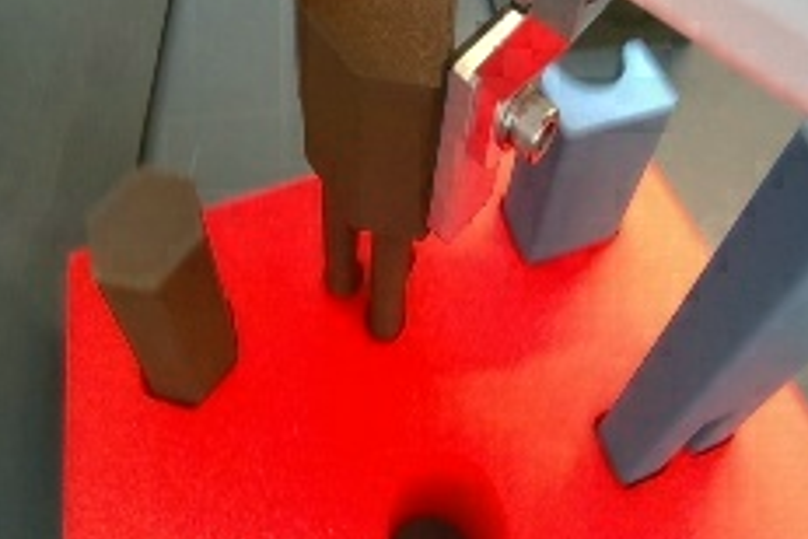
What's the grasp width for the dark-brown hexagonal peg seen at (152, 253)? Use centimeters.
2.8 centimeters
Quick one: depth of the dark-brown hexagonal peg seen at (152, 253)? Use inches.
5.6 inches
